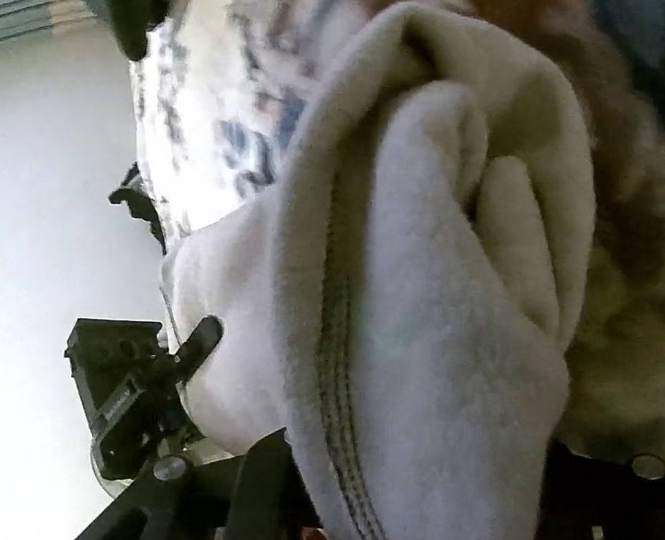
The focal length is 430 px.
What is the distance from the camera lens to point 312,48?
214 millimetres

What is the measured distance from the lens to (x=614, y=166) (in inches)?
3.90

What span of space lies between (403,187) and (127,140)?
2127 millimetres

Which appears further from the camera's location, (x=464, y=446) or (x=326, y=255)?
(x=326, y=255)

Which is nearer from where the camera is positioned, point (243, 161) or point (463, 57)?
point (463, 57)

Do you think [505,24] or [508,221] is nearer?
[508,221]

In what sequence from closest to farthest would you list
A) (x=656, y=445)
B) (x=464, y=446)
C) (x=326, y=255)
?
1. (x=464, y=446)
2. (x=326, y=255)
3. (x=656, y=445)

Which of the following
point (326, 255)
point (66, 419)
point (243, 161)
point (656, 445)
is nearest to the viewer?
point (326, 255)

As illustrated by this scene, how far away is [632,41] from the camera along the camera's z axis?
0.08 m

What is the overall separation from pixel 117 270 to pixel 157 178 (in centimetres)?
109.8

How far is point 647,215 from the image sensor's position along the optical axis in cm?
9.4

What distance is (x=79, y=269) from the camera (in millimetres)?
1664

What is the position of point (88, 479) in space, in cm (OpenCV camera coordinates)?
(-107.1, 88.6, 146.0)

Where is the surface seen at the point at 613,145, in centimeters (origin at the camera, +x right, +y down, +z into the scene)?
(7.7, -3.4, 9.7)

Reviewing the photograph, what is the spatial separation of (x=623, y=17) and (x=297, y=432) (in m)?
0.13

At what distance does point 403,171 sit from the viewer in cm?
7.3

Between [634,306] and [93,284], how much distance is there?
1952mm

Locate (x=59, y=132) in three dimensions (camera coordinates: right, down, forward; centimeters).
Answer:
(-134.4, -61.7, 169.8)

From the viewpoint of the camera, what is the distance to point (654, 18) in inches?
2.88

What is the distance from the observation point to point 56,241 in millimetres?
1636

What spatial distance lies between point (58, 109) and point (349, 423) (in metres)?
2.27

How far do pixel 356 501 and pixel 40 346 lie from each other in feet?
6.35

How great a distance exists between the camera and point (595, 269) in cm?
11.4
